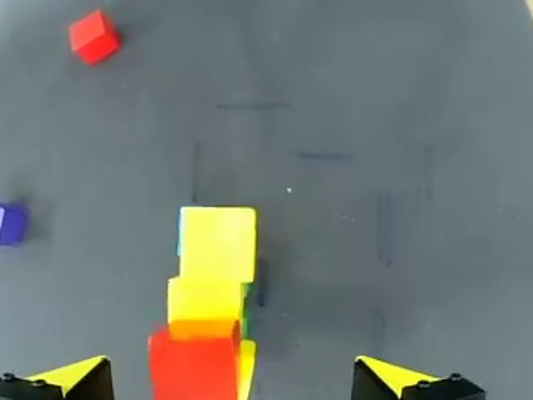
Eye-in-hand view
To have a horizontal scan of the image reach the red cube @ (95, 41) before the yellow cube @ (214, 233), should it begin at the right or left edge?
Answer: Left.
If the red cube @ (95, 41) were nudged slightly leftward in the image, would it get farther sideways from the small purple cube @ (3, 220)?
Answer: No.
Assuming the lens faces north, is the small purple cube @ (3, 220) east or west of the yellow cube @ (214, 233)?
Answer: West.
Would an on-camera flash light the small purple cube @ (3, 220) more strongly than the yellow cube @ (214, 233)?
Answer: No.
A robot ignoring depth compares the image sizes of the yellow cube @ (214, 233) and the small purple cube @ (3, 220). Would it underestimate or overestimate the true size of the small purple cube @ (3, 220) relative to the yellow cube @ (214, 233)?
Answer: Underestimate.
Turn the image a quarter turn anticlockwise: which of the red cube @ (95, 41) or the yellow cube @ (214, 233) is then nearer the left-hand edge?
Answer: The red cube.
